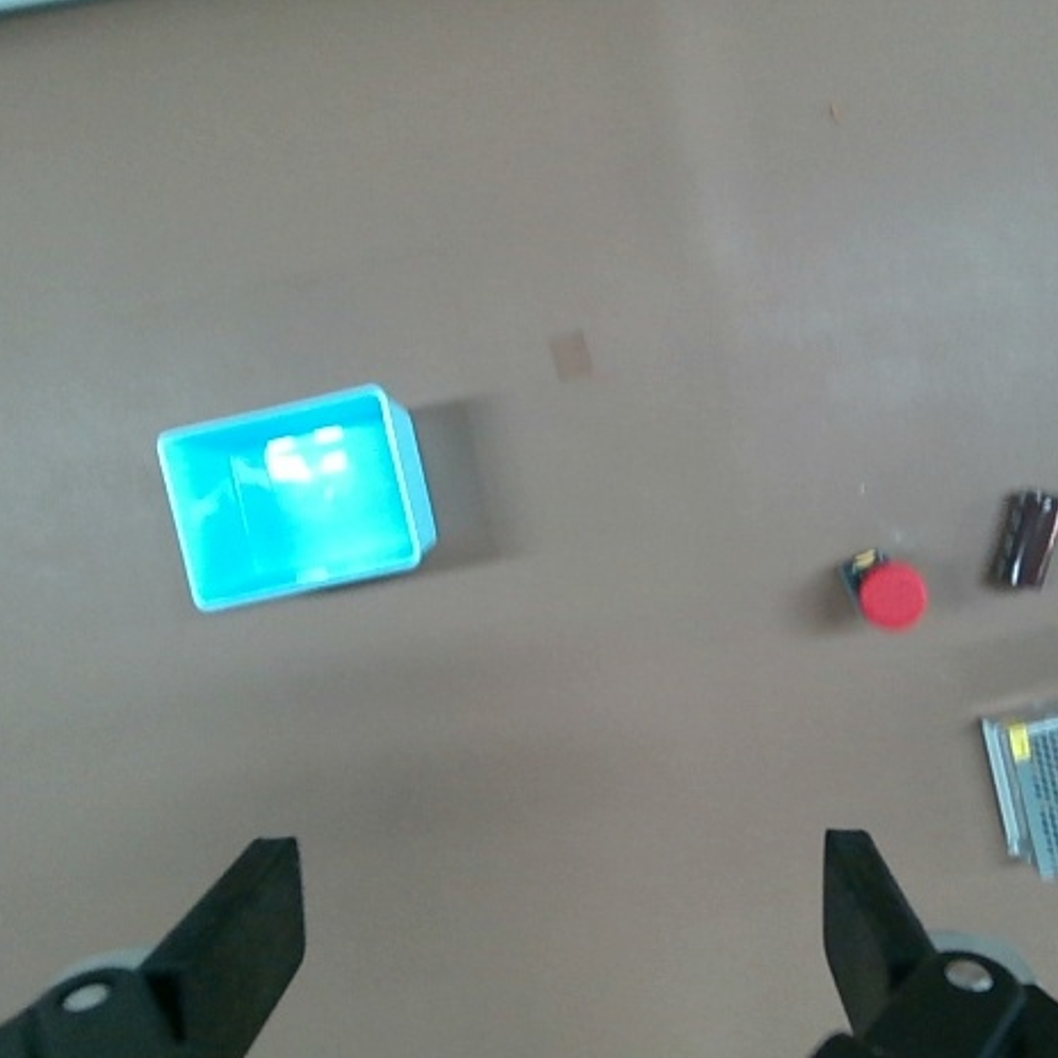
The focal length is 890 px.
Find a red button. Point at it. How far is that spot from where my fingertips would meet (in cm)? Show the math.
Where the fingertips would meet: pixel (567, 854), depth ≈ 16.4 cm
Red button: pixel (892, 591), depth ≈ 51.0 cm
Ahead = object depth − fingertip depth = 51.0 − 16.4 = 34.6 cm
Right of the fingertips ≈ 16.6 cm
Down from the fingertips ≈ -2.1 cm
Total distance = √(ahead² + right² + down²) = √(34.6² + 16.6² + (-2.1)²) = 38.4 cm
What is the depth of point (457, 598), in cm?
59.6
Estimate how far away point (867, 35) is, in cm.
56.4
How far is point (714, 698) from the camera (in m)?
0.592
